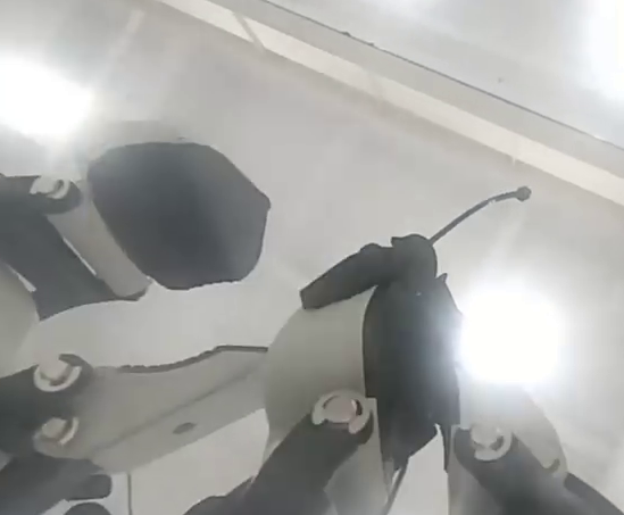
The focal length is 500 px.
[INFO] greater camera distance (the spot at pixel <22, 121>, the spot at pixel <360, 440>): the spot at pixel <22, 121>
[INFO] camera-to-spot at pixel <324, 10> distance: 499cm
[INFO] depth reading for the spot at pixel <335, 191>: 472cm
[INFO] Euclidean the spot at pixel <335, 191>–the spot at pixel <471, 11>: 210cm
[INFO] straight-line distance the spot at pixel <360, 440> to the spot at pixel <22, 121>: 578cm
[INFO] camera proximity the spot at pixel <313, 74> vs the spot at pixel <115, 232>: the spot at pixel <115, 232>
